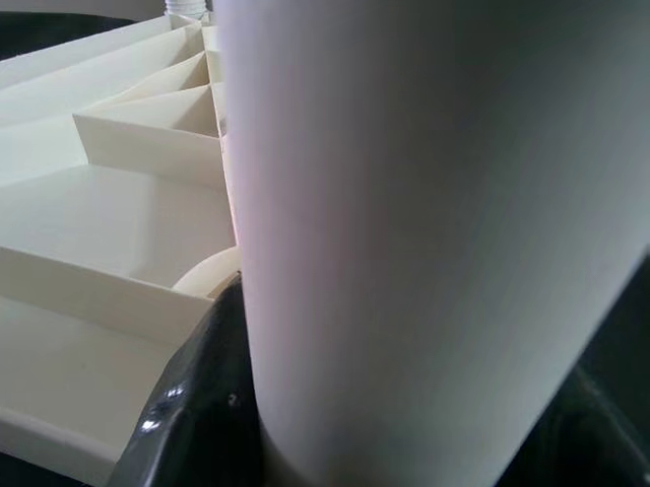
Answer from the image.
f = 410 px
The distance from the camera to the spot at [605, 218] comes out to 0.05 m.
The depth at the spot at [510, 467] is 0.06 m.
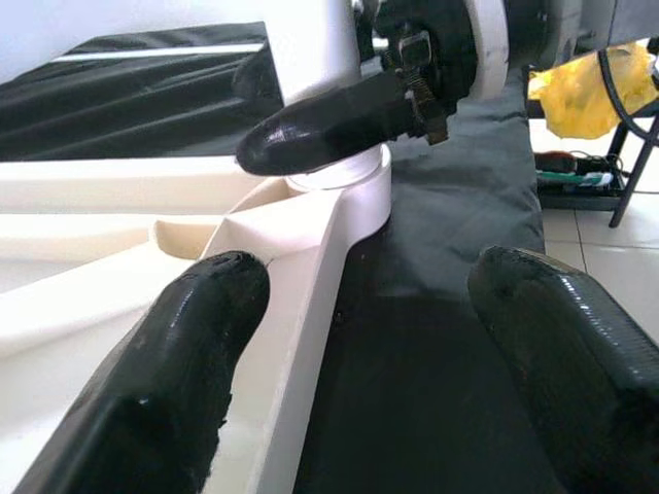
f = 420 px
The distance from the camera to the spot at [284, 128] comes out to 0.16 m.
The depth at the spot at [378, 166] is 0.21 m.
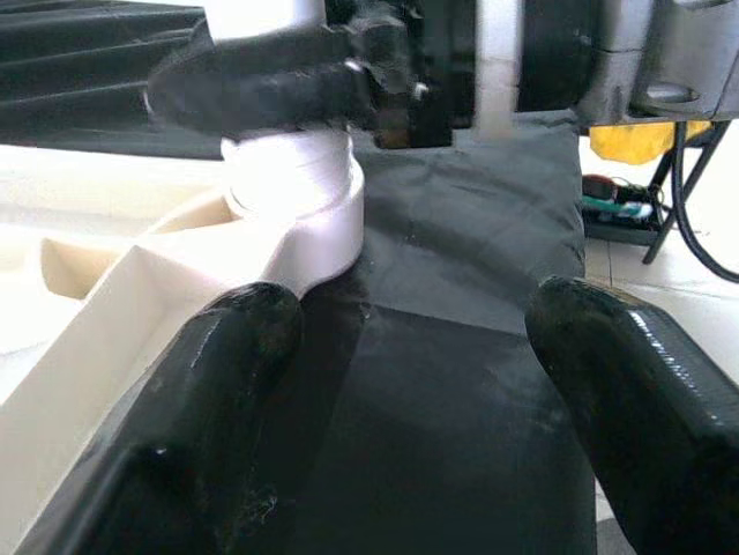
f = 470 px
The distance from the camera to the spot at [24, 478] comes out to 0.11 m.
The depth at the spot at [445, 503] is 0.13 m.
